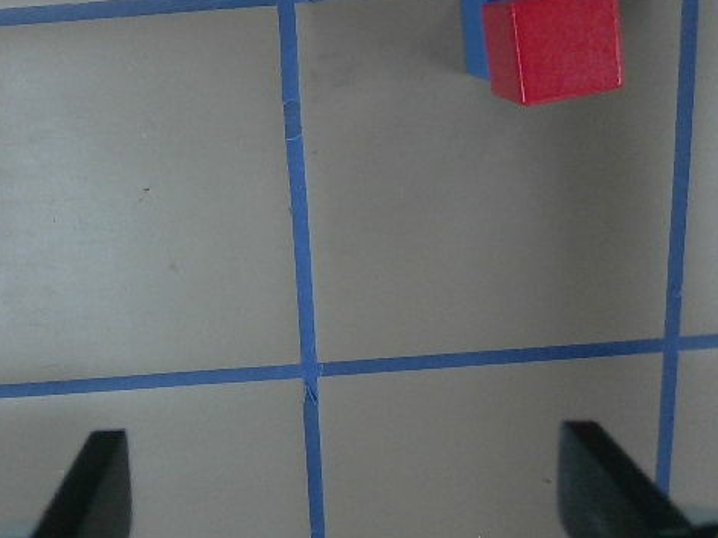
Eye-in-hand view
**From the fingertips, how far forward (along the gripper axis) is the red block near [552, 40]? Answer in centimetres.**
17.6cm

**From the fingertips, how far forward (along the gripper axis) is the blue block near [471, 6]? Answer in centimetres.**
24.4cm

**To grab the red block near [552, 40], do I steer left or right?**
right

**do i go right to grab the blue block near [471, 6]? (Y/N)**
Y

